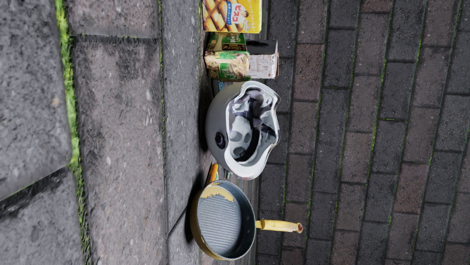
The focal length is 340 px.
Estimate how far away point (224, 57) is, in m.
0.84
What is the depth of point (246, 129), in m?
0.85
